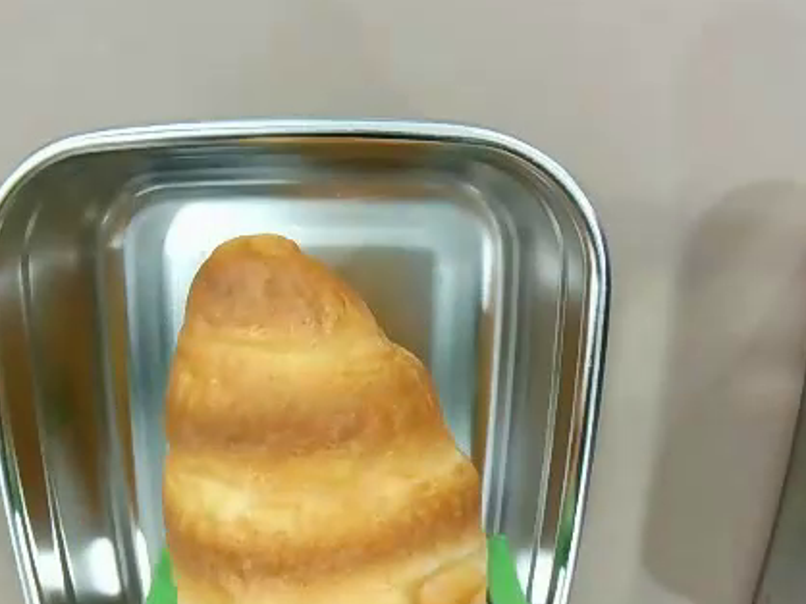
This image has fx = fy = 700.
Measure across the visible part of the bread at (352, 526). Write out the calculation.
Real span ~ 5.1 cm
Edges: (166, 526), (479, 526)
Span in the image = 479 - 166 = 313 px
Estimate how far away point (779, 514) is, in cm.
19.8
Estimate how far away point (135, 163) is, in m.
0.147
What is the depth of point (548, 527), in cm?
15.3
